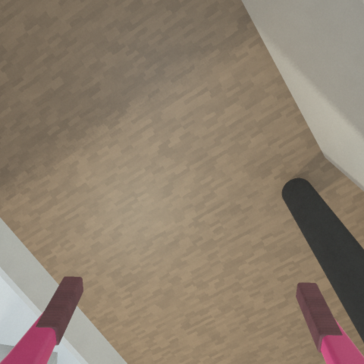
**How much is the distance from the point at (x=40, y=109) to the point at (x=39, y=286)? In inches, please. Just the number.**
36.9

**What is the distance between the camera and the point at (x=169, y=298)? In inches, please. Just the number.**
49.6

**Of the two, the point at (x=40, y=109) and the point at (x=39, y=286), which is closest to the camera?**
point at (x=39, y=286)

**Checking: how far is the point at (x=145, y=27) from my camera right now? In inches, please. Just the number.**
38.6

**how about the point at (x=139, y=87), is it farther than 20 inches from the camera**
Yes.

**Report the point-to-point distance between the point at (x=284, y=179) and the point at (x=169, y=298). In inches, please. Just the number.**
21.2

